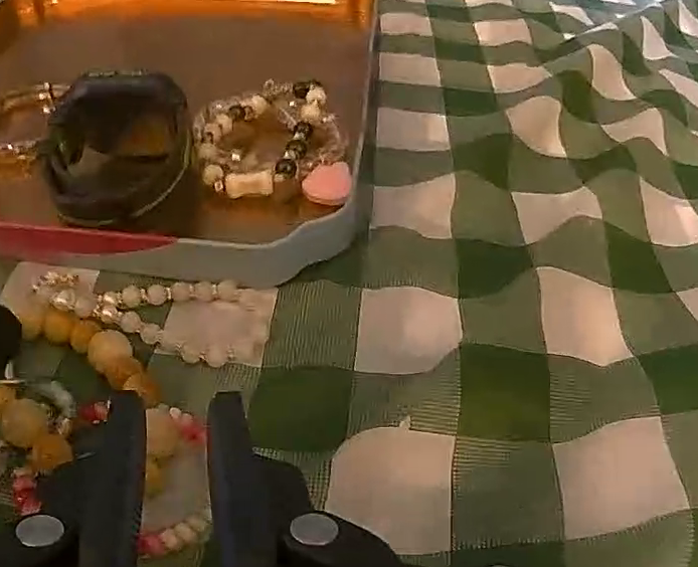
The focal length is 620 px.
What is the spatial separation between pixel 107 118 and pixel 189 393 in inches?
4.57

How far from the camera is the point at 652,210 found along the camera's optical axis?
22.7 centimetres

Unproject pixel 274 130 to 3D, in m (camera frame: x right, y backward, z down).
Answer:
(-0.030, -0.255, -0.065)

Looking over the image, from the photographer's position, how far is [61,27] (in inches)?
13.94

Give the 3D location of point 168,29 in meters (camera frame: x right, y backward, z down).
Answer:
(-0.105, -0.344, -0.156)

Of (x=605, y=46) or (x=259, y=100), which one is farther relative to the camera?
(x=605, y=46)

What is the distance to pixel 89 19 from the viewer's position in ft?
1.184

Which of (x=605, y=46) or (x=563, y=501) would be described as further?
(x=605, y=46)

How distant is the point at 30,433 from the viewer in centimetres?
13.7

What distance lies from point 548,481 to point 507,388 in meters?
0.030

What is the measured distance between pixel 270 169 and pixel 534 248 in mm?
100

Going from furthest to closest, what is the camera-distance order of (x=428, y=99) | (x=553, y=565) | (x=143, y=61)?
1. (x=143, y=61)
2. (x=428, y=99)
3. (x=553, y=565)

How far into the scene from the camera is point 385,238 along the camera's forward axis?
20.9 cm

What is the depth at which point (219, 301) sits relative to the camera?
7.35 inches

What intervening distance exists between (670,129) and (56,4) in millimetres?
396

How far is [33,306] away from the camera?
0.568 feet

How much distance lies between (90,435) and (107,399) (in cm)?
1.3

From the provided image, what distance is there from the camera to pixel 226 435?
0.100 metres

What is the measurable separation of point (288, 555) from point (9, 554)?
0.035 m

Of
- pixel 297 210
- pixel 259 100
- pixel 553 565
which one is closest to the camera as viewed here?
pixel 553 565

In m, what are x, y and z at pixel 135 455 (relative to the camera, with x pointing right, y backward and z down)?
(-0.032, -0.090, 0.027)

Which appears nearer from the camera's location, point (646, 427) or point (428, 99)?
point (646, 427)

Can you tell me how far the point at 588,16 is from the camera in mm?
378
